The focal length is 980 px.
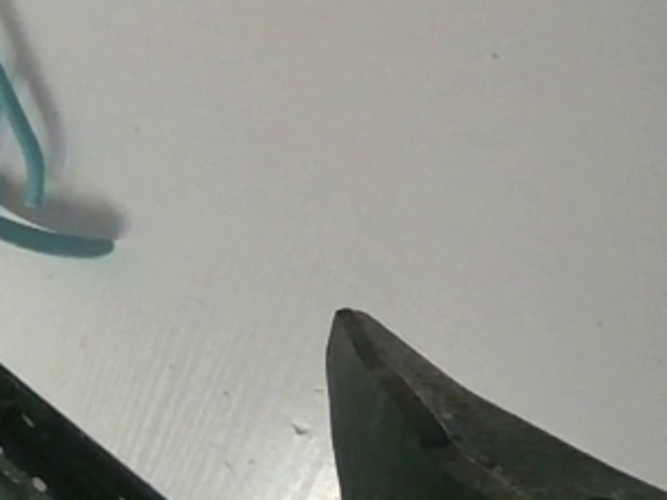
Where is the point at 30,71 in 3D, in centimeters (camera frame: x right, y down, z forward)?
(-11.1, -6.6, 34.3)

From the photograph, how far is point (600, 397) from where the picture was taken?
29.2cm

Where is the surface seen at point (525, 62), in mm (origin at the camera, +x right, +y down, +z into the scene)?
(49, -50, 269)

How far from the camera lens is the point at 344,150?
300mm

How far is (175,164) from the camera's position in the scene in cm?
33.0

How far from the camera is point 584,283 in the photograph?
0.283 m

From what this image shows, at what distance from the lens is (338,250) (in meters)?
0.313

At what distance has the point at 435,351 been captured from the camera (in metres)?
0.310

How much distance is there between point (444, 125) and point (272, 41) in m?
0.059

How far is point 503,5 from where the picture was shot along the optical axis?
0.266m

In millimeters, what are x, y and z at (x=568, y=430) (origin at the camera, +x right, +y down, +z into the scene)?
(66, 52, 300)

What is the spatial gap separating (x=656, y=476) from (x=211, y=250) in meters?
0.151

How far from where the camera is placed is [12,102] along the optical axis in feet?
1.125

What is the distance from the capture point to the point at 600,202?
0.273 meters

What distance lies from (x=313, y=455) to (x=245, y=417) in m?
0.028

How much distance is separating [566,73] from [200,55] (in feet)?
0.373

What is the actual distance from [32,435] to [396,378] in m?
0.341

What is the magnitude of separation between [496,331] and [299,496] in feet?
0.340
